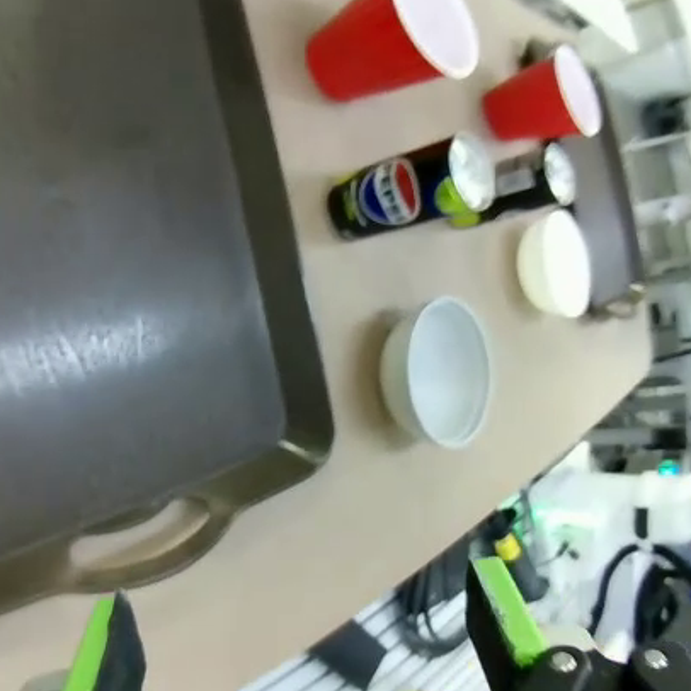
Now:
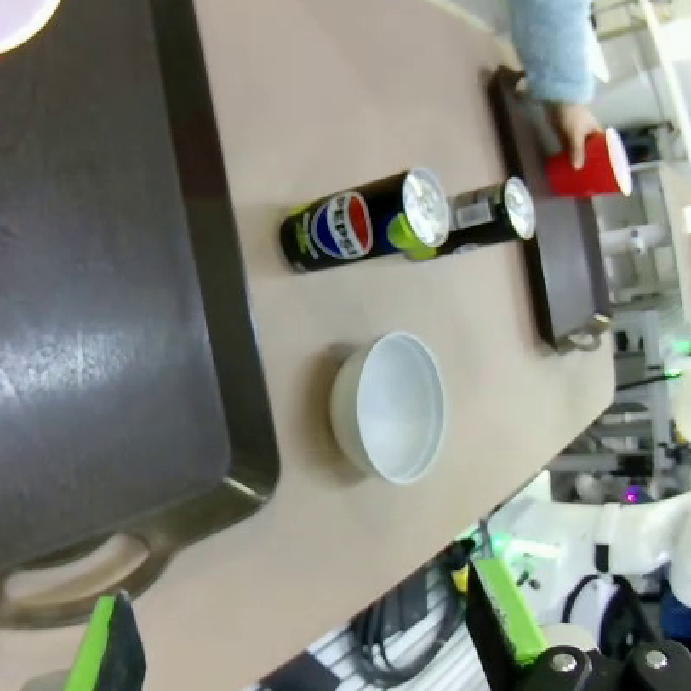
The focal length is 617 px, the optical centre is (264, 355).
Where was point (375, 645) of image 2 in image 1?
[420, 615]
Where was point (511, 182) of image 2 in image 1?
[550, 149]
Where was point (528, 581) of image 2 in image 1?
[568, 551]
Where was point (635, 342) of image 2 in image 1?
[668, 316]
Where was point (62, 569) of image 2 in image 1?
[124, 534]
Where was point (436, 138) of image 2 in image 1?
[474, 108]
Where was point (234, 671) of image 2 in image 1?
[289, 635]
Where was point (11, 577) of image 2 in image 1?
[75, 543]
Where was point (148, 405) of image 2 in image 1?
[206, 371]
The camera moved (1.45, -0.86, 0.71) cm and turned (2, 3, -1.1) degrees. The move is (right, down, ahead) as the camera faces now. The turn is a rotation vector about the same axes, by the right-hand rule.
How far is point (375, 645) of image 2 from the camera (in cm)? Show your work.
In image 1: (420, 615)
Lens distortion: too large to triangulate
Depth by eye ≈ 72.9 cm
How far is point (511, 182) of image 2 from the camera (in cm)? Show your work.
In image 1: (550, 149)
Lens distortion: too large to triangulate
Depth by eye ≈ 42.8 cm
